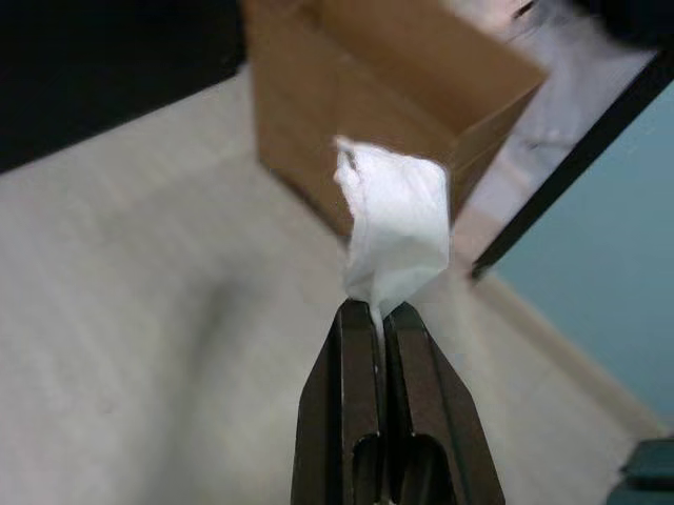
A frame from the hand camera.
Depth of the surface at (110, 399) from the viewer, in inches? 27.0 inches
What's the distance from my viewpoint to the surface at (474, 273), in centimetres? 85.2 centimetres
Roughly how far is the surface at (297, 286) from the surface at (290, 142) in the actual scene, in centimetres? 27.0 centimetres
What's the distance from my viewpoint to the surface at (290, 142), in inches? 31.1 inches
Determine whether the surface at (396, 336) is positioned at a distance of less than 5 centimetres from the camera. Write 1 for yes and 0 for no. 0
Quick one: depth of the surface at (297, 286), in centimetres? 81.2 centimetres
